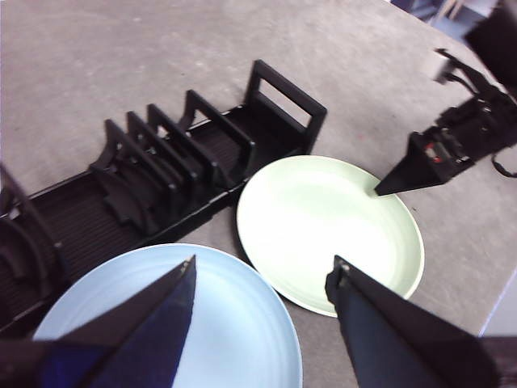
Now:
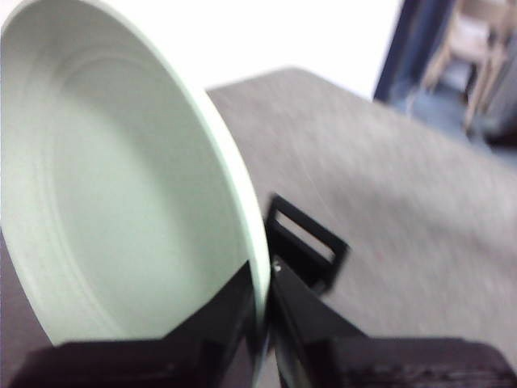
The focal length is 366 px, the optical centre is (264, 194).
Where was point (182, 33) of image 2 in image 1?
out of view
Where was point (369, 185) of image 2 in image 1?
[363, 74]
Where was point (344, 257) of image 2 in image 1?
[322, 122]
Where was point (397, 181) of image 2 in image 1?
[393, 73]
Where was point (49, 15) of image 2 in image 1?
out of view
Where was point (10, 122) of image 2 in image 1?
out of view
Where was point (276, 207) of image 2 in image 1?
[258, 73]
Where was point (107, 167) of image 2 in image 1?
out of view
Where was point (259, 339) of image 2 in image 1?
on the gripper
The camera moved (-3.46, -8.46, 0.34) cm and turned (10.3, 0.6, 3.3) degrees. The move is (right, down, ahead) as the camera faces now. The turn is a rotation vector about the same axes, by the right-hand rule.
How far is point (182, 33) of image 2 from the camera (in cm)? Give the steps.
Match in image 1: out of view, so can't triangulate
Depth by eye ≈ 74.9 cm
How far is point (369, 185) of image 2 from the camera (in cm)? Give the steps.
Match in image 1: (363, 74)
Lens distortion: small
Without the rotation = (363, 74) rotated by (-10.3, -0.6, -3.3) degrees = (350, 139)
Parallax in y = 139 - 185 = -46 px
Pixels from centre = 139 - 194 = -55 px
Depth = (focal length · move down - pixels from centre · move ahead) / parallax = (366 · (-8.46) - (-55) · 0.34) / (-46) = (-3096.36 - (-18.7)) / (-46) = -3077.66 / (-46) = 66.9 cm
